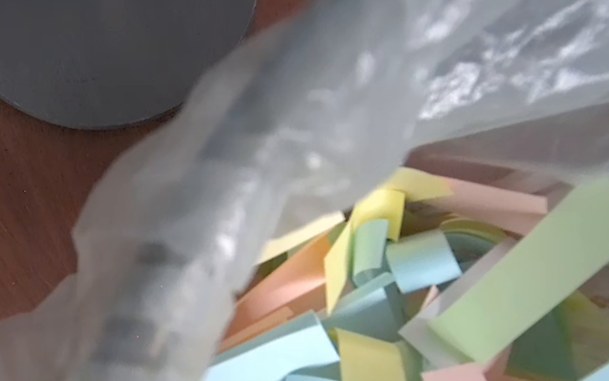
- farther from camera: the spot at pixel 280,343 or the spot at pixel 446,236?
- the spot at pixel 446,236
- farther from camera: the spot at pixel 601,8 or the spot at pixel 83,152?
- the spot at pixel 83,152
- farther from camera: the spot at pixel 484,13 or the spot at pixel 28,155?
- the spot at pixel 28,155
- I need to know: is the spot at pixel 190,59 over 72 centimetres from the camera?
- no
